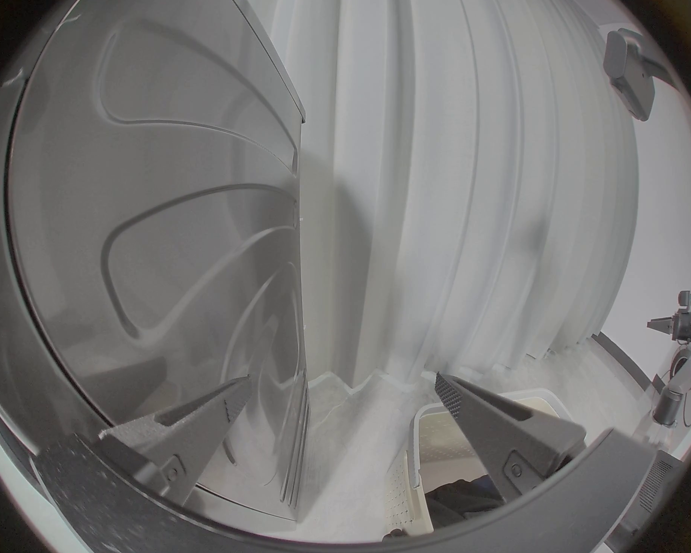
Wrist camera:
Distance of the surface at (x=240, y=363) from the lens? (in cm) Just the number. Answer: 13.3
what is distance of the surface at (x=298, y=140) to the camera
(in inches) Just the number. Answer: 10.1
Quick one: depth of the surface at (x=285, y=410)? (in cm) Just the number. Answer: 25.3
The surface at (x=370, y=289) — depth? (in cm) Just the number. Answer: 52.8
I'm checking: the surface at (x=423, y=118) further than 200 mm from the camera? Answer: yes
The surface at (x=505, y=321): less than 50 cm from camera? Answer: no
